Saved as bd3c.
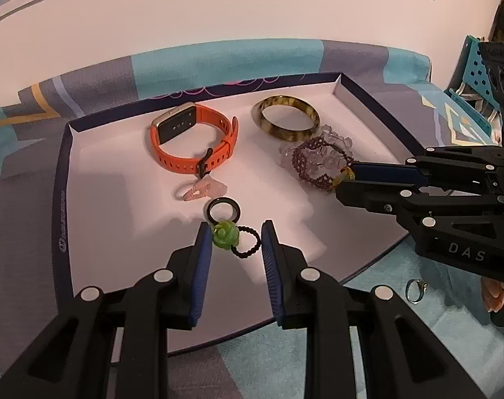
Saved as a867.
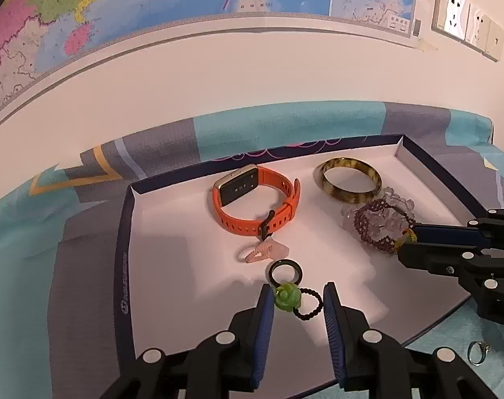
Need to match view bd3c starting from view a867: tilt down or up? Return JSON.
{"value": "down"}
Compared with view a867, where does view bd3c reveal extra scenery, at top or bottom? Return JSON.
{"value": "bottom"}
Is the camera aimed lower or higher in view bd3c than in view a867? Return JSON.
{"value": "lower"}
